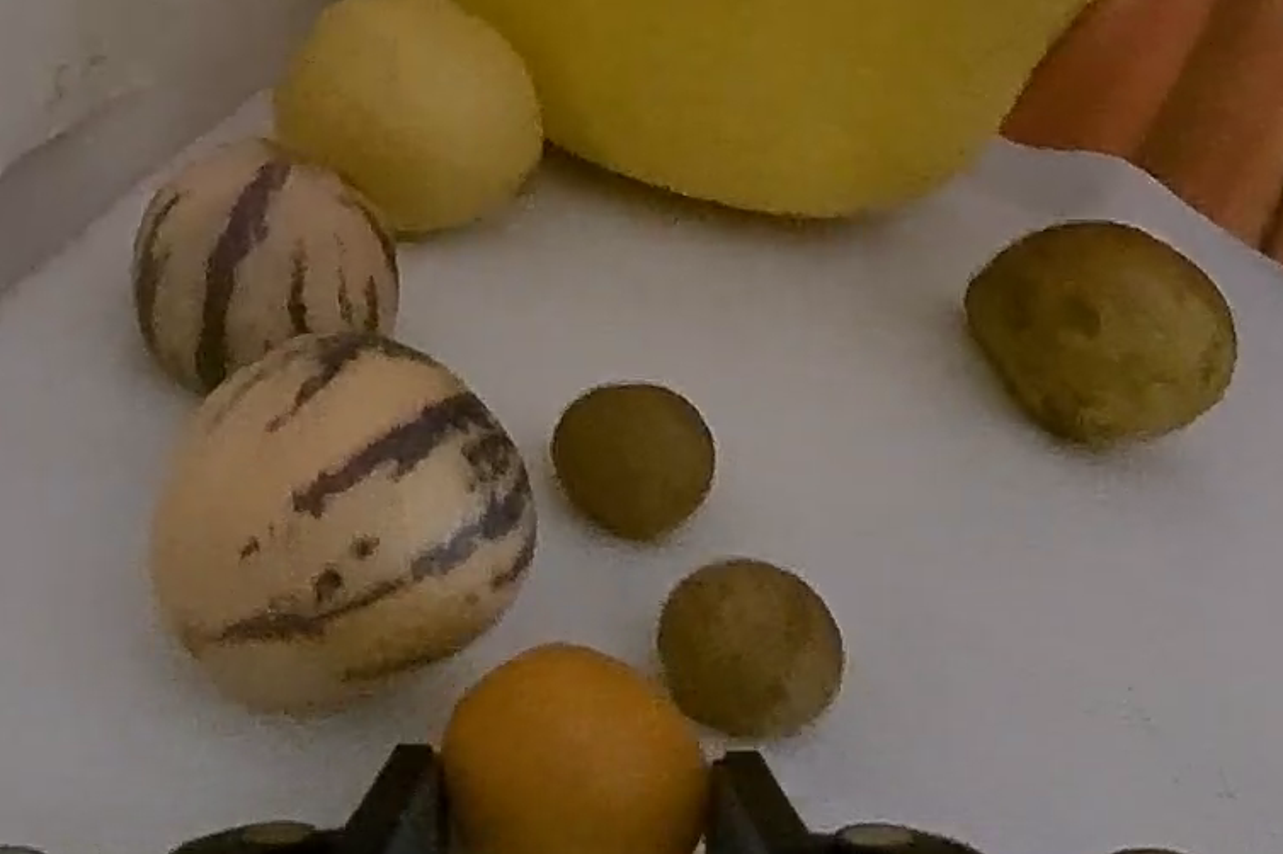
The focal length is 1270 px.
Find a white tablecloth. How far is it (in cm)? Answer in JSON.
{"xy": [1161, 628], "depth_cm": 24.1}
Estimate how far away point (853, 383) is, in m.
0.285
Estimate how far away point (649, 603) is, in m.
0.215
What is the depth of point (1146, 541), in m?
0.265
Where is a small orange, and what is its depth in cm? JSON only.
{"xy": [574, 776], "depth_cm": 14.6}
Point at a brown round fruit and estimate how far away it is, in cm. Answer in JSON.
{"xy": [747, 649], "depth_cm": 18.5}
